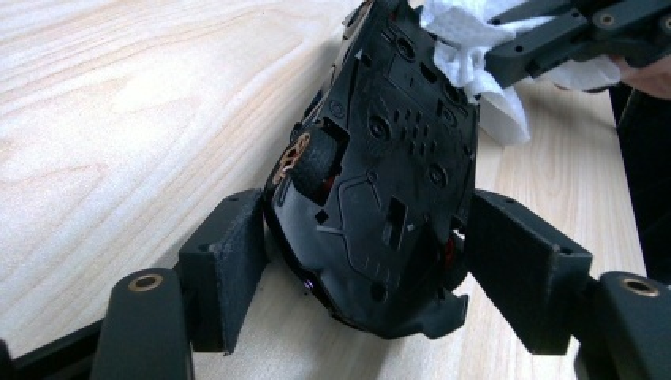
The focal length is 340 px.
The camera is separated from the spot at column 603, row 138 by 27 centimeters.
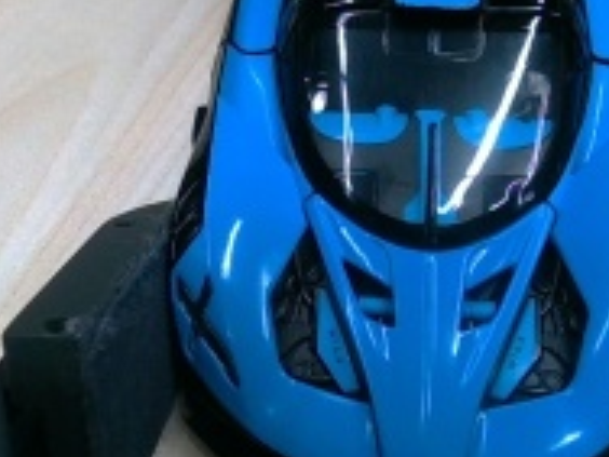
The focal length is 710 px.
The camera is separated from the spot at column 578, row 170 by 8 centimeters.
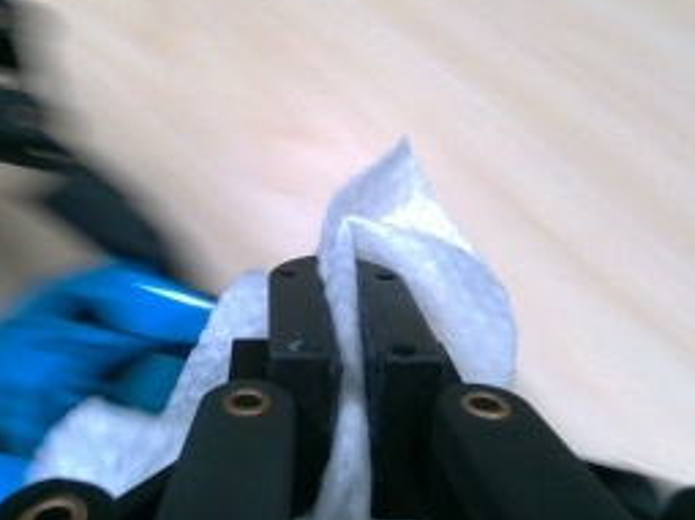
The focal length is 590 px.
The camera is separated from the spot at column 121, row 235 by 13 centimeters.
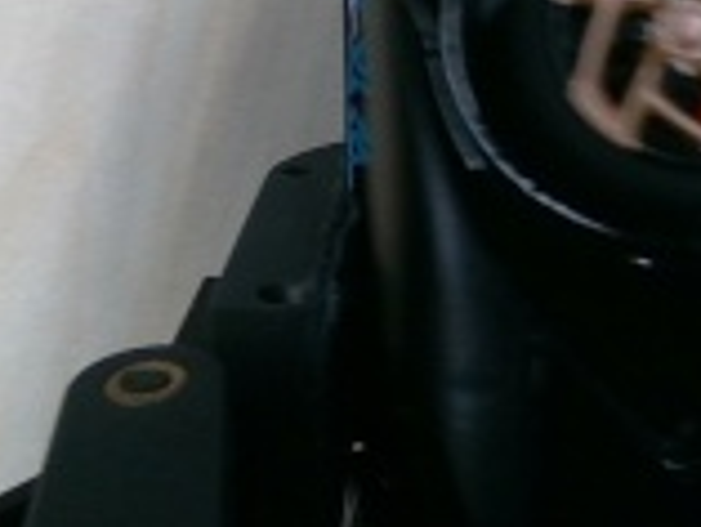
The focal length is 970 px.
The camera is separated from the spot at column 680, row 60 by 5 centimeters.
